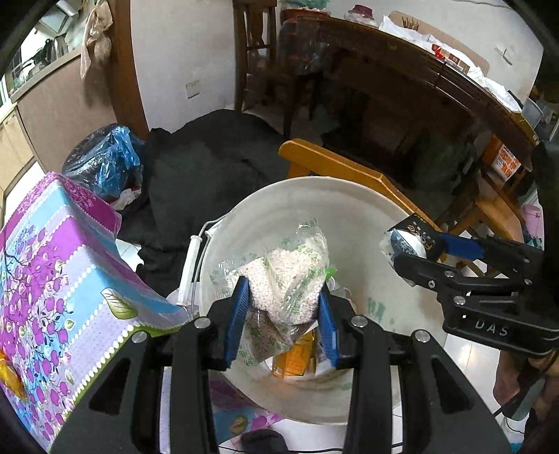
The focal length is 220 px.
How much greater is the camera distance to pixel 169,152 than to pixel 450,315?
approx. 0.699 m
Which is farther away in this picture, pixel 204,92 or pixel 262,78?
pixel 262,78
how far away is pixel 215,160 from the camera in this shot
approx. 0.741 m
